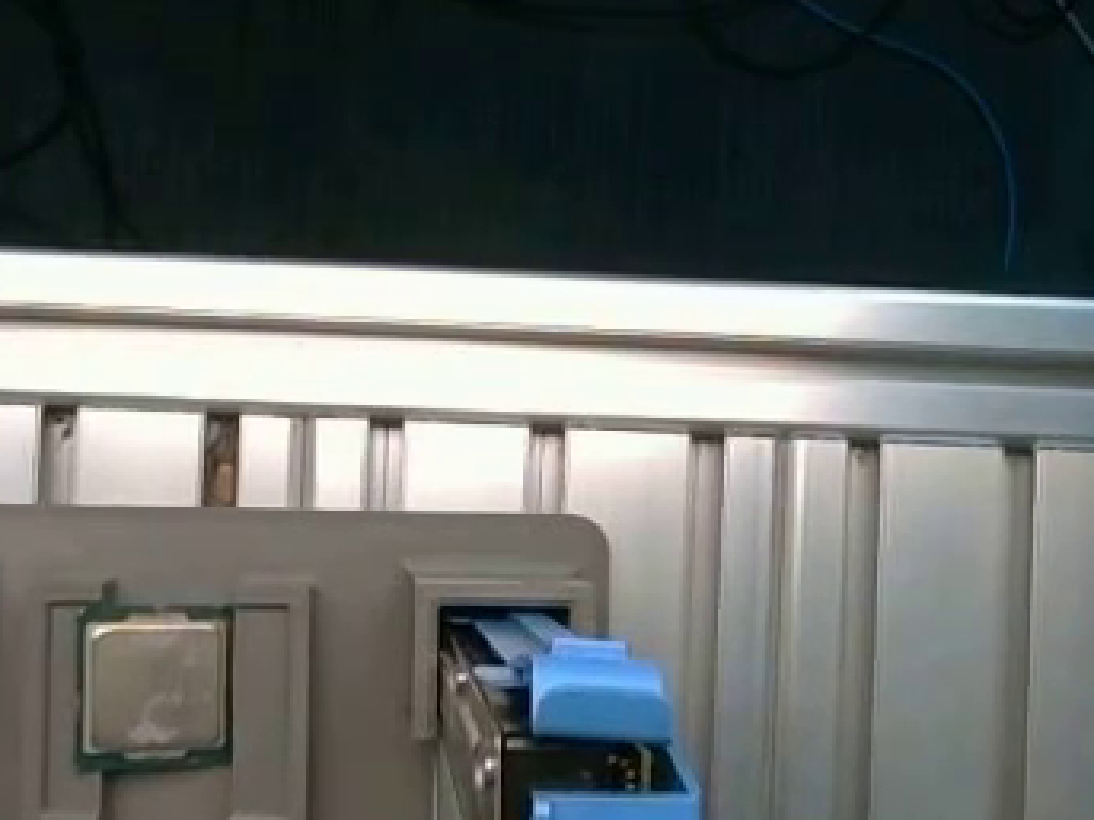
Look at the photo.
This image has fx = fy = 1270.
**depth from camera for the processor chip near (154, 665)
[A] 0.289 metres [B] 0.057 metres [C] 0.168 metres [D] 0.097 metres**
[A] 0.289 metres

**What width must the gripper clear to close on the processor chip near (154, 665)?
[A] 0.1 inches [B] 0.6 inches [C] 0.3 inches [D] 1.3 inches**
[D] 1.3 inches

